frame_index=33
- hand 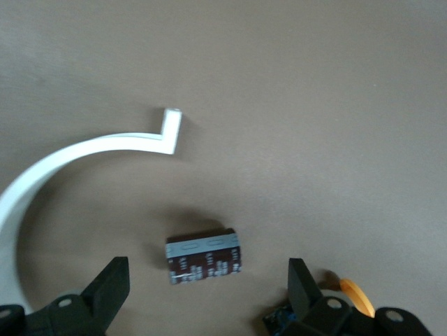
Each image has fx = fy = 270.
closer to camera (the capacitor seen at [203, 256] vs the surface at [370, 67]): capacitor seen at [203, 256]
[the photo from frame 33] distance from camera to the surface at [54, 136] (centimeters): 16.0
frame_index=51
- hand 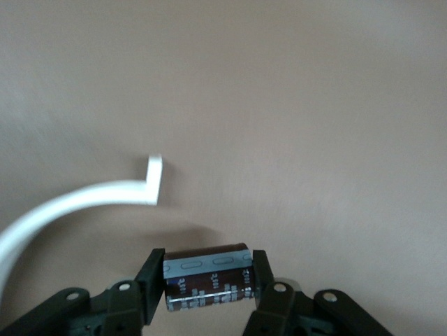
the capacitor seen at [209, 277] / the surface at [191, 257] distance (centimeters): 1.4
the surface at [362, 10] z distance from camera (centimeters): 21.3
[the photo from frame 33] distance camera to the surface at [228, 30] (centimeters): 17.8
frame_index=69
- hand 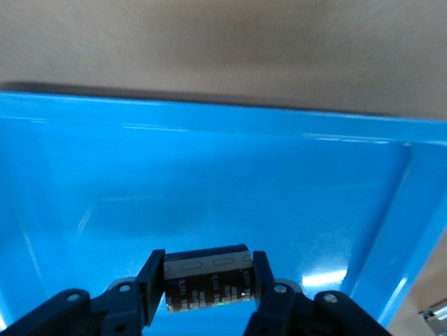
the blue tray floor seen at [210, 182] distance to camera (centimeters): 19.9
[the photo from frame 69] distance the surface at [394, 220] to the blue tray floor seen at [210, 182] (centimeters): 15.4
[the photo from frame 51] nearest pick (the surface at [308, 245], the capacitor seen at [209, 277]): capacitor seen at [209, 277]
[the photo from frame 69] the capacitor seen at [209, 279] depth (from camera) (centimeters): 13.6
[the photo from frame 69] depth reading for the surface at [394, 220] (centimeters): 21.9
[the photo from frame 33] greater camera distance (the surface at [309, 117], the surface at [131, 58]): surface at [309, 117]
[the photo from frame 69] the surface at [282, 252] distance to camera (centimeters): 23.8
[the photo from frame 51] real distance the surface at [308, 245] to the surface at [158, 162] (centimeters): 12.6
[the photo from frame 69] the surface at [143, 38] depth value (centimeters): 15.4
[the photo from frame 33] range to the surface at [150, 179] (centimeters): 17.7
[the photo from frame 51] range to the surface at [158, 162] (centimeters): 15.0
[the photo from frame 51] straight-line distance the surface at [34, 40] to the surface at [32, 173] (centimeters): 8.0
